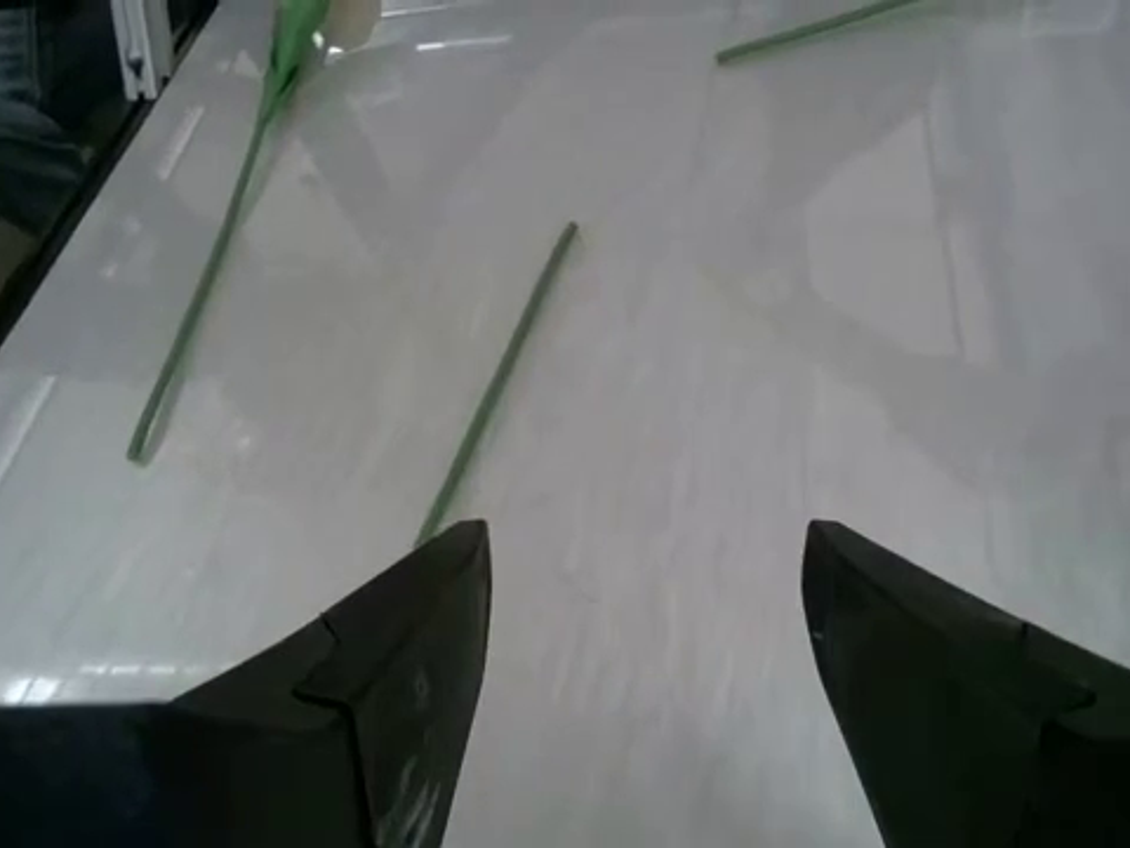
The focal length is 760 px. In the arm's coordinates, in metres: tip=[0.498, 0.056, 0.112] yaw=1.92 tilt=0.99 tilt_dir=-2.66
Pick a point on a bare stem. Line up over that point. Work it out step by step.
Bare stem: at (495, 387)
Going straight down, the gripper lands at: (702, 729)
Error right in the picture: about -0.060 m
Error up in the picture: about 0.112 m
Picture right, in the arm's axes = (cos(yaw), sin(yaw)) = (cos(1.92), sin(1.92)) = (-0.342, 0.940)
Picture up, in the arm's axes = (-sin(yaw), cos(yaw)) = (-0.940, -0.342)
Move = error right * picture right + error up * picture up = -0.060 * (-0.342, 0.940) + 0.112 * (-0.940, -0.342) = (-0.085, -0.095) m
Target = tip + move = (0.498, 0.056) + (-0.085, -0.095) = (0.413, -0.039) m
Length of the move = sqrt((-0.085)^2 + (-0.095)^2) = 0.127 m
Already lined up (within 0.02 m)? 0.127 >= 0.02, so no
